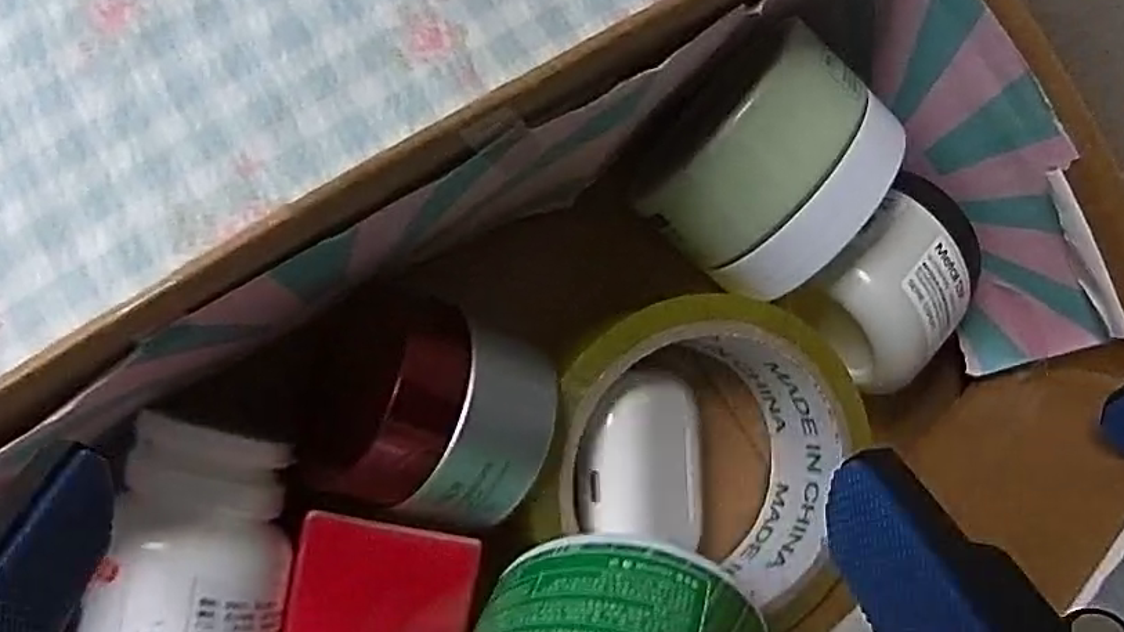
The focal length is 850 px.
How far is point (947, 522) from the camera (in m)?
0.087
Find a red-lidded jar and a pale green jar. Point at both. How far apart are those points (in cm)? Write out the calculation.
Red-lidded jar: at (447, 415), depth ~ 17.8 cm
Pale green jar: at (779, 166), depth ~ 19.1 cm
Difference across the image ~ 9.4 cm
Depth difference = 19.1 - 17.8 = 1.3 cm
Distance = sqrt(difference across the image**2 + depth difference**2) = sqrt(9.4**2 + 1.3**2) = 9.5 cm
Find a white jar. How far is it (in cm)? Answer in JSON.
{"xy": [903, 291], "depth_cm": 20.3}
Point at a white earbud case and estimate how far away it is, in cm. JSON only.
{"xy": [647, 457], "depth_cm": 20.1}
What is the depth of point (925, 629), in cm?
7.9
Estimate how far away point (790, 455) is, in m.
0.225
